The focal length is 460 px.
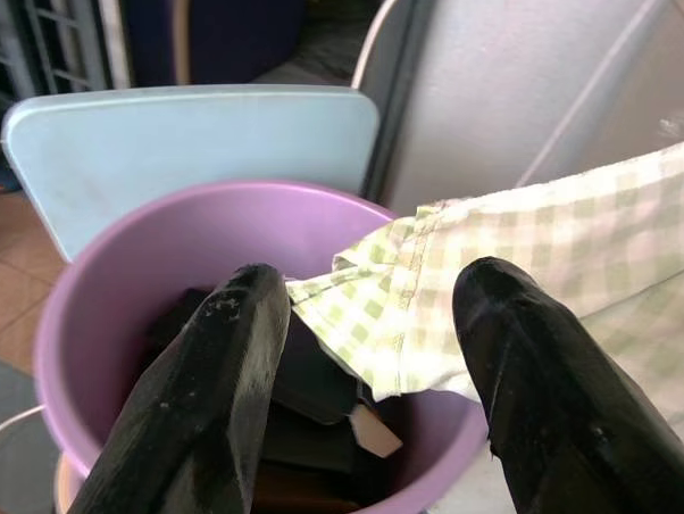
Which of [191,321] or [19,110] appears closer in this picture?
[191,321]

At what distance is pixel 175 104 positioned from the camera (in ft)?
1.489

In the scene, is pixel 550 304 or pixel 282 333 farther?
pixel 282 333

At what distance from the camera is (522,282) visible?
0.282 ft

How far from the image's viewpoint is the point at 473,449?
0.291 m

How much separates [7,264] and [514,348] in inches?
50.84

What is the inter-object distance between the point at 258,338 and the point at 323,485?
35.0 centimetres

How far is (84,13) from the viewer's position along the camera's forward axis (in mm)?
1048

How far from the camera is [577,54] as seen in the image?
0.812m

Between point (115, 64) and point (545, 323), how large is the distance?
1245 mm

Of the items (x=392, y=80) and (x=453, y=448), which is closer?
(x=453, y=448)

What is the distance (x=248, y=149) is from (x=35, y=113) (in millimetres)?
198

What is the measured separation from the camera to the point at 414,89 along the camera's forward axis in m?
0.931

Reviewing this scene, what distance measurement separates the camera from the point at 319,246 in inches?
20.57

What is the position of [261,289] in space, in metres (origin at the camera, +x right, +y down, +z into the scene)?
(-0.014, 0.006, 0.082)

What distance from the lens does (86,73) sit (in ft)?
3.787

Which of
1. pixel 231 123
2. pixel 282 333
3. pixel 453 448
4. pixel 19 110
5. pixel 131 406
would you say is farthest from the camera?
pixel 231 123

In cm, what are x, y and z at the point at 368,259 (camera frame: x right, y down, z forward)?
(1.8, 0.2, 30.3)

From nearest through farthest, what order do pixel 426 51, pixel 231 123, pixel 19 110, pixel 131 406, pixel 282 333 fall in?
1. pixel 131 406
2. pixel 282 333
3. pixel 19 110
4. pixel 231 123
5. pixel 426 51

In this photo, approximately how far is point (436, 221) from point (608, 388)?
21.3 centimetres

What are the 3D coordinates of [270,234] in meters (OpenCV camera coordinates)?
(-0.077, -0.024, 0.505)

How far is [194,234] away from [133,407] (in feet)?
1.348

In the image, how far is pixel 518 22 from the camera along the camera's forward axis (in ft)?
2.698
